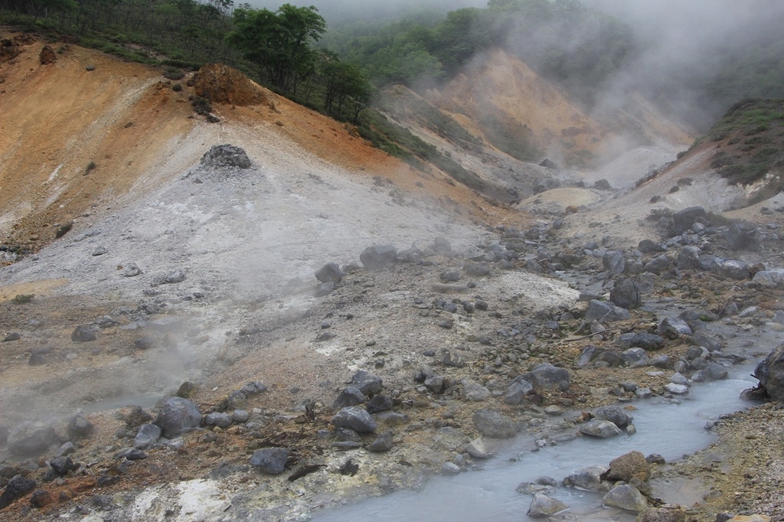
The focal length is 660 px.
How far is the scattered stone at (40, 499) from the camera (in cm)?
853.9
